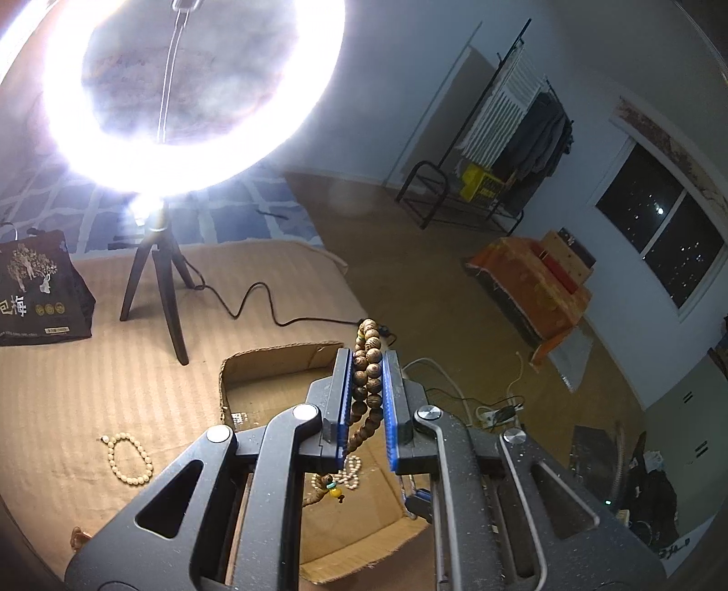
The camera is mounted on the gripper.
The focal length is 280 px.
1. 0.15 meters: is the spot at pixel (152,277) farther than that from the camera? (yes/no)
Yes
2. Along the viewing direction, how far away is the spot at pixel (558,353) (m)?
Around 1.47 meters
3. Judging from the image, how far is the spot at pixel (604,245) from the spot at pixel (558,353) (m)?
Around 1.67 meters
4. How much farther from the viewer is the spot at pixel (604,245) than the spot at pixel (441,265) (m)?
Around 0.58 meters
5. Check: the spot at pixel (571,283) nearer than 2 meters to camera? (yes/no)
Yes
